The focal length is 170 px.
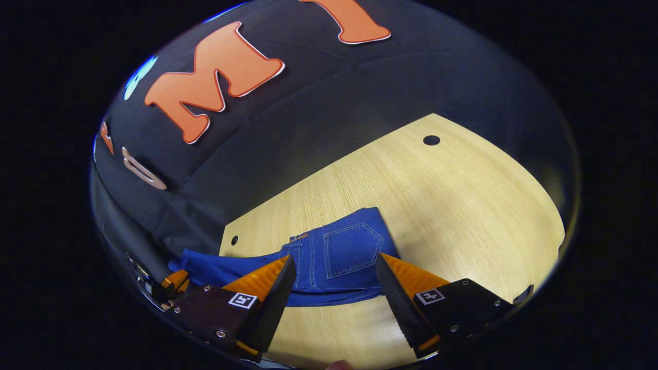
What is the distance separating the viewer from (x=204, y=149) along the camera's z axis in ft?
1.223

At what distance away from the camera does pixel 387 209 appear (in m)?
0.354

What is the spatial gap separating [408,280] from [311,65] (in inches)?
18.15

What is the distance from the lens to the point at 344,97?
1.248 ft

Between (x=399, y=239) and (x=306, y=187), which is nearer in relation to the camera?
(x=399, y=239)

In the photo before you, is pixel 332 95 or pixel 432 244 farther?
pixel 332 95

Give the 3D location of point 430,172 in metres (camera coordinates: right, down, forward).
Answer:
(0.248, -0.046, 0.354)

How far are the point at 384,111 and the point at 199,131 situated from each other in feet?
1.839

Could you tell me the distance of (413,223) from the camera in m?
0.298

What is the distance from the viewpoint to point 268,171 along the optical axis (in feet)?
1.738

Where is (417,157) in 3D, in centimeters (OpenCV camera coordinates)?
(24.2, -10.1, 40.9)

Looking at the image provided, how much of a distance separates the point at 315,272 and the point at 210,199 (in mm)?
555

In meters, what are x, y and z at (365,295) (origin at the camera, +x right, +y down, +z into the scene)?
(0.060, 0.208, 0.223)

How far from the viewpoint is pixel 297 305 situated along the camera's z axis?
27.0cm

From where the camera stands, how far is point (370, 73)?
12.95 inches

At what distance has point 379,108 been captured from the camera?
1.434 ft

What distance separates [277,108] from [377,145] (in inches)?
13.80

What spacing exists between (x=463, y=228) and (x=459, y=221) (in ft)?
0.065

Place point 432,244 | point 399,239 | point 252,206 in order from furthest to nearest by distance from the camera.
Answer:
point 252,206 > point 399,239 > point 432,244

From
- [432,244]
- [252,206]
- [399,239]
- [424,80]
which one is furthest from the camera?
[252,206]

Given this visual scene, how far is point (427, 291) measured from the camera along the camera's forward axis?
0.215ft

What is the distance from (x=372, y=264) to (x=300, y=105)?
0.440 m

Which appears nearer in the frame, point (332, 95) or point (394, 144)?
point (332, 95)
